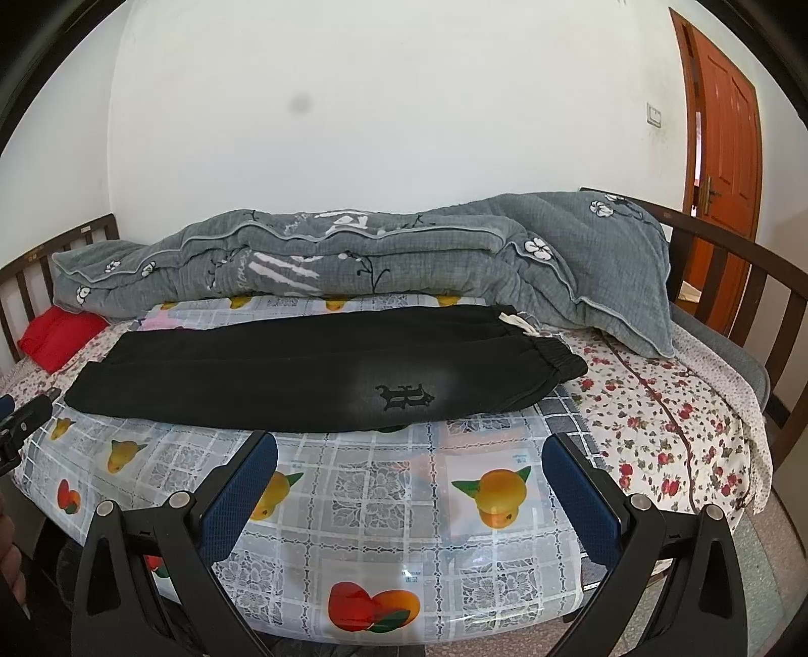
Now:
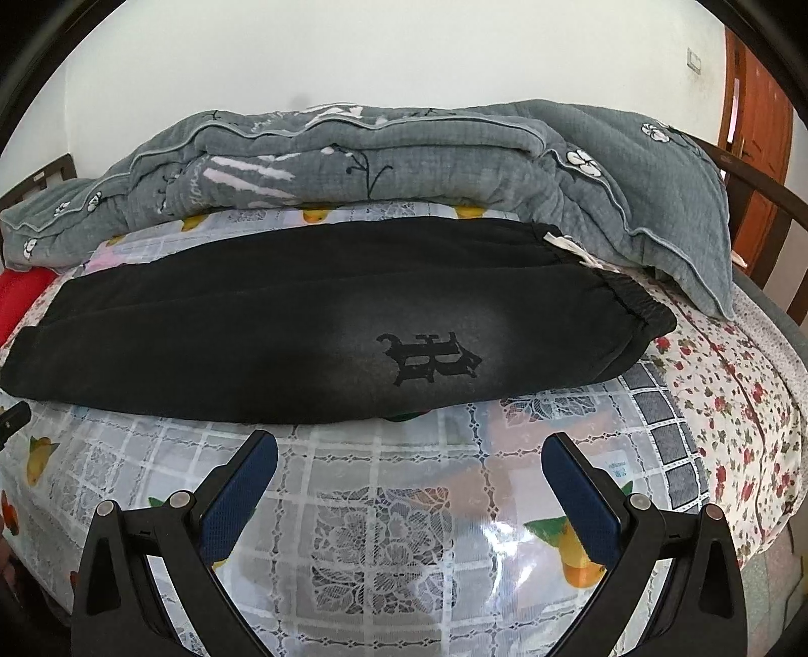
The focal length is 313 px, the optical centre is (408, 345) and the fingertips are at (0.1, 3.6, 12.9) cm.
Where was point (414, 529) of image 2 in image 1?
[389, 480]
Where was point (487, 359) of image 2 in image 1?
[438, 397]
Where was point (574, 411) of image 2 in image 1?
[494, 427]
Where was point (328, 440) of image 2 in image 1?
[346, 440]
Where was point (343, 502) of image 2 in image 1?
[353, 469]
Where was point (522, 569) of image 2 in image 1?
[453, 510]
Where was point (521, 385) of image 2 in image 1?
[457, 411]
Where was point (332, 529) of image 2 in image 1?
[346, 481]
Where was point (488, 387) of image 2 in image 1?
[436, 411]
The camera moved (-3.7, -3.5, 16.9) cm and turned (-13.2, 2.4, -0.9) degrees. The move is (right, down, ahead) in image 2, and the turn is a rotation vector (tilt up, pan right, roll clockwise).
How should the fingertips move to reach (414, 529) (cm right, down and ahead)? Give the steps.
Match in image 1: (389, 480)
Lens distortion: large, but it has little effect on this depth
Without the rotation = (389, 480) rotated by (13.2, -2.4, 0.9) degrees = (376, 401)
Shift in y = 401 - 529 = -128 px
Pixels from centre = 401 - 345 = 56 px
Depth = (focal length * move down - pixels from centre * move ahead) / shift = (313 * (-3.5) - 56 * 16.9) / (-128) = (-1095.5 - 946.4) / (-128) = -2041.9 / (-128) = 16.0 cm
Right of the camera ~ 0.3 cm
Down from the camera ~ 10.7 cm
From the fingertips = (right, down, depth) - fingertips = (0.3, 10.7, 16.0) - (0.1, 3.6, 12.9) = (0.2, 7.1, 3.1) cm
If I closed now, would that point be between the fingertips? no
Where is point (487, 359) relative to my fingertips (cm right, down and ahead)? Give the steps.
Match in image 1: (438, 397)
Lens distortion: small
Without the rotation = (438, 397) rotated by (13.2, -2.4, 0.9) degrees = (424, 325)
Shift in x = 424 - 487 = -63 px
Pixels from centre = 424 - 408 = 16 px
Depth = (focal length * move right - pixels from centre * move ahead) / shift = (313 * (-3.7) - 16 * 16.9) / (-63) = (-1158.1 - 270.4) / (-63) = -1428.5 / (-63) = 22.7 cm
Right of the camera ~ 5.9 cm
Down from the camera ~ 1.1 cm
From the fingertips = (right, down, depth) - fingertips = (5.9, 1.1, 22.7) - (0.1, 3.6, 12.9) = (5.8, -2.5, 9.8) cm
If I closed now, would that point be between the fingertips? no
